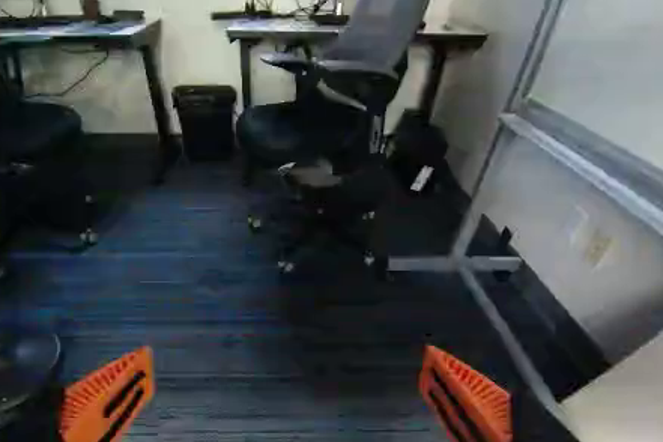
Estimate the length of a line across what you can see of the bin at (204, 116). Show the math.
Actual span ≈ 44.2 cm
Opposite edges: (204, 86), (204, 161)
Span in pixels = 161 - 86 = 75 px
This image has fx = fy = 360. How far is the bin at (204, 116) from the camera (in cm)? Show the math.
Distance from the camera = focal length × actual span / span in pixels = 360 × 44.2 / 75 = 212.2 cm
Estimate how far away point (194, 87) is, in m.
2.18
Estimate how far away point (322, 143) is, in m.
1.23
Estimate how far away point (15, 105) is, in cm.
148.9
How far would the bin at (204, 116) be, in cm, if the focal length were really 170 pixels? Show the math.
Distance from the camera = focal length × actual span / span in pixels = 170 × 44.2 / 75 = 100.2 cm
